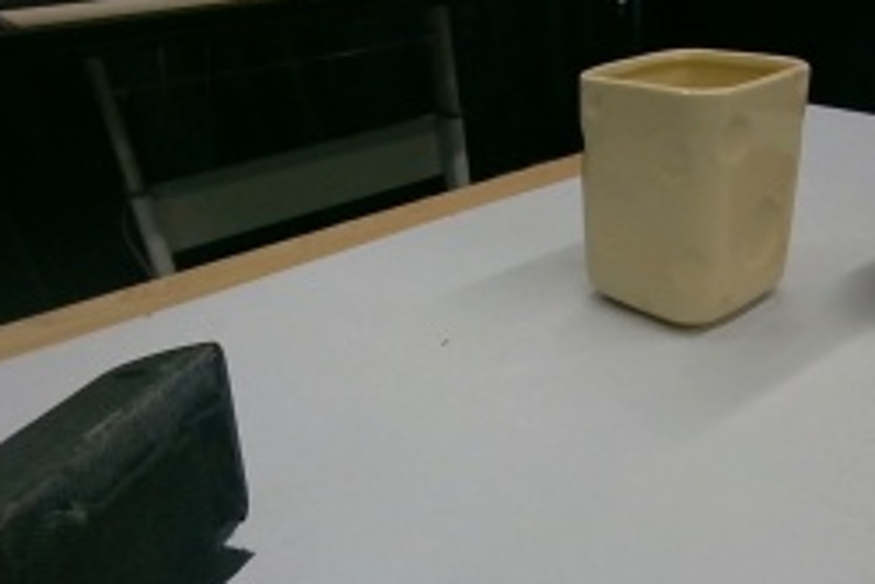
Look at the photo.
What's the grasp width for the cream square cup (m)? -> 0.099 m
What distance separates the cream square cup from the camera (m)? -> 0.304 m
